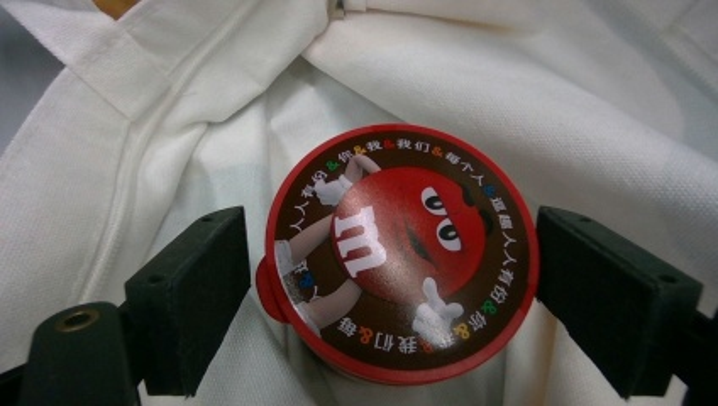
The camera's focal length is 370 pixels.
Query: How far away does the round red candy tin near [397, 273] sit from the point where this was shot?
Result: 7.9 centimeters
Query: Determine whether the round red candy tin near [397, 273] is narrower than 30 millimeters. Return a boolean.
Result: False
